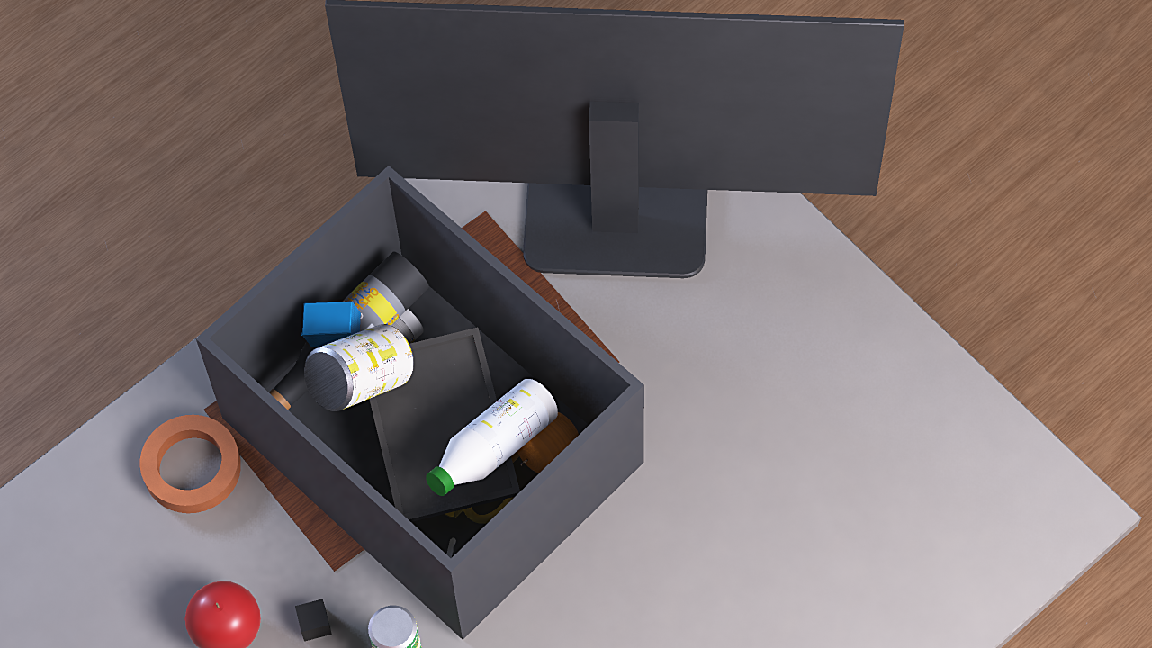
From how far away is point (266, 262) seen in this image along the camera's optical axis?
4.04m

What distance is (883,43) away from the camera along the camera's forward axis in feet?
9.78

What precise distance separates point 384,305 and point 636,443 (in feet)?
1.10

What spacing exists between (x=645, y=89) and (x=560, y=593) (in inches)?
22.94

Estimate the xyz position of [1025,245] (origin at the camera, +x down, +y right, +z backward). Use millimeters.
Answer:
(-114, 653, -4023)

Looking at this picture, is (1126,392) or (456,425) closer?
(456,425)

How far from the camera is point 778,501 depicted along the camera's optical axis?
10.538 ft

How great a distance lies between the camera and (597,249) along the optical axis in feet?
10.97

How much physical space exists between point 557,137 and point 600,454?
1.260 feet

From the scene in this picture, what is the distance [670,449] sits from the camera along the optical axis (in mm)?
3243

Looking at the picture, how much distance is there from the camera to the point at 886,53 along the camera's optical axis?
9.841 feet

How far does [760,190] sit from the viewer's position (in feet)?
10.81

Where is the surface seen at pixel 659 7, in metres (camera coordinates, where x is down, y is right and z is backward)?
(-0.481, 0.126, -4.210)

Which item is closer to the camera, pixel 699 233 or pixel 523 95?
pixel 523 95

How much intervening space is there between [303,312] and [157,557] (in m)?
0.33

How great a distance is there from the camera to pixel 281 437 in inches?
122.24
